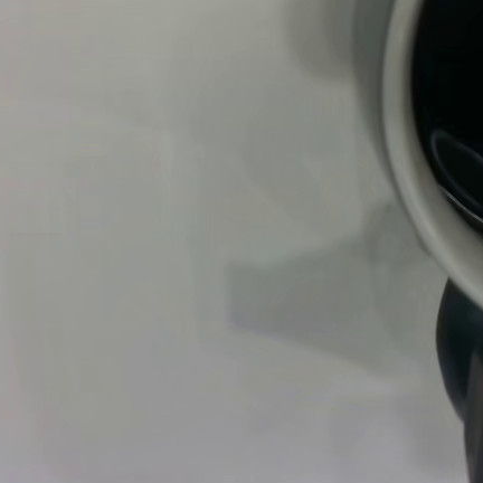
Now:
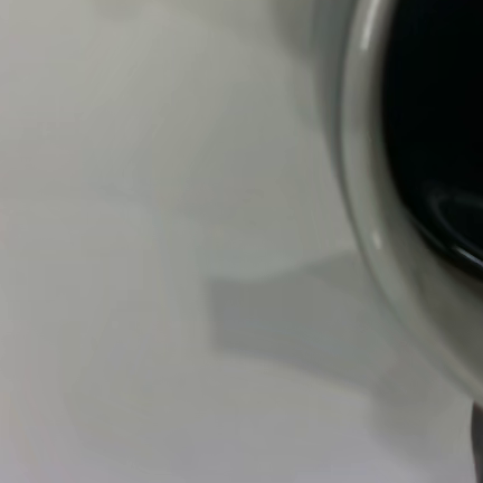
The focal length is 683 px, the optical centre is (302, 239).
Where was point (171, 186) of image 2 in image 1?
[215, 75]
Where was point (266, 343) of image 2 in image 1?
[282, 242]
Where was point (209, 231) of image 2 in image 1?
[244, 125]
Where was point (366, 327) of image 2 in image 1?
[378, 236]
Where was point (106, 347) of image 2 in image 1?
[129, 230]
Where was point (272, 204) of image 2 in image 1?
[308, 104]
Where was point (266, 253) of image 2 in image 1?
[295, 152]
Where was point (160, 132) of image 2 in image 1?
[213, 20]
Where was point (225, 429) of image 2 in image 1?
[230, 324]
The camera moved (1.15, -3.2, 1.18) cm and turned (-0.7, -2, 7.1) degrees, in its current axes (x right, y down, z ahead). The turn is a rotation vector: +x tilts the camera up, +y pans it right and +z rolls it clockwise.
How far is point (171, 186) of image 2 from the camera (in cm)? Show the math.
In image 1: (215, 75)
Lens distortion: small
Without the rotation = (215, 75) rotated by (0.7, 2, -7.1) degrees = (219, 77)
Parallax in y = 77 - 186 = -109 px
Pixels from centre = 77 - 239 = -162 px
Depth = (focal length · move down - pixels from centre · move ahead) / parallax = (683 · (-3.2) - (-162) · 1.18) / (-109) = (-2185.6 - (-191.16)) / (-109) = -1994.44 / (-109) = 18.3 cm
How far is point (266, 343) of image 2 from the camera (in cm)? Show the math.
In image 1: (282, 242)
Lens distortion: small
Without the rotation = (282, 242) rotated by (0.7, 2, -7.1) degrees = (306, 235)
Parallax in y = 235 - 343 = -108 px
Pixels from centre = 235 - 239 = -4 px
Depth = (focal length · move down - pixels from centre · move ahead) / parallax = (683 · (-3.2) - (-4) · 1.18) / (-108) = (-2185.6 - (-4.72)) / (-108) = -2180.88 / (-108) = 20.2 cm
